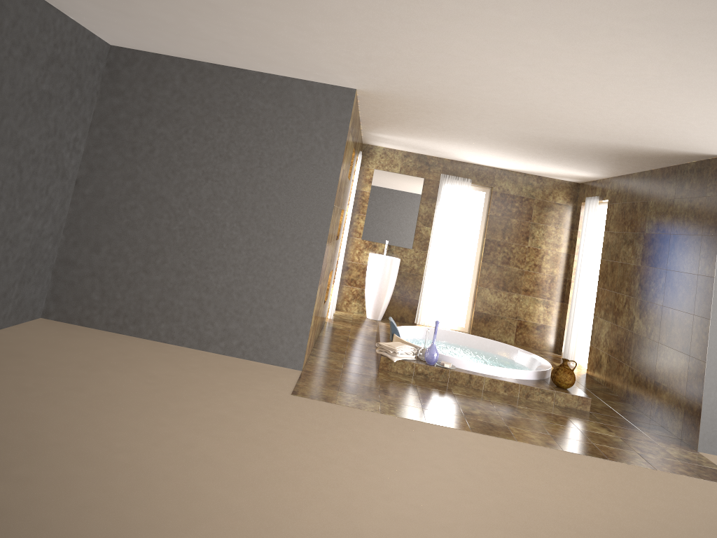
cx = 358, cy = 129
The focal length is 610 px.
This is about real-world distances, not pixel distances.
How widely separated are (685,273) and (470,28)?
12.7ft

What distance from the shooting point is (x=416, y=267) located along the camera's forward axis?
900cm

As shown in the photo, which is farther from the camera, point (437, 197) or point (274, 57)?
point (437, 197)

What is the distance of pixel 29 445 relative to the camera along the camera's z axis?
290 centimetres

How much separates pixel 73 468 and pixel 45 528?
0.50 m

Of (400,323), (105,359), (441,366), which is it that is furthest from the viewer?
(400,323)

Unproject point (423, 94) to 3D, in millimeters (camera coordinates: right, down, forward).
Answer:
(562, -302, 5250)

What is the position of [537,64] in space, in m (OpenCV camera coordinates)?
(1.12, -0.41, 3.80)

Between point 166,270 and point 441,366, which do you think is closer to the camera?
point 166,270

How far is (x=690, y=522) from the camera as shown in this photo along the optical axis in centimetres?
349

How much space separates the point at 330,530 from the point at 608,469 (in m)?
2.42

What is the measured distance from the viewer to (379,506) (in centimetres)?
296

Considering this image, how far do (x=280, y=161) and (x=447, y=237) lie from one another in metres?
4.34

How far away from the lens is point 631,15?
2.81 m

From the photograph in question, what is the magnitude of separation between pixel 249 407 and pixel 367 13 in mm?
2682

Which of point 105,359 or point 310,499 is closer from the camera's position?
point 310,499

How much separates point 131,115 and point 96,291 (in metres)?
1.58

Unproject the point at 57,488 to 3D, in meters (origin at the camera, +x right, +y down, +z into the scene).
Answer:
(-1.28, 1.52, 2.57)

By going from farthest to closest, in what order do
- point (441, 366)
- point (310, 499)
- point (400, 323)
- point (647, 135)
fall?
point (400, 323), point (441, 366), point (647, 135), point (310, 499)

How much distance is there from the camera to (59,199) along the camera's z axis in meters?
5.22

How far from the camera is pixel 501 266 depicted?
8977mm

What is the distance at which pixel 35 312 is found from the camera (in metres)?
5.17

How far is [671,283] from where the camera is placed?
5918mm
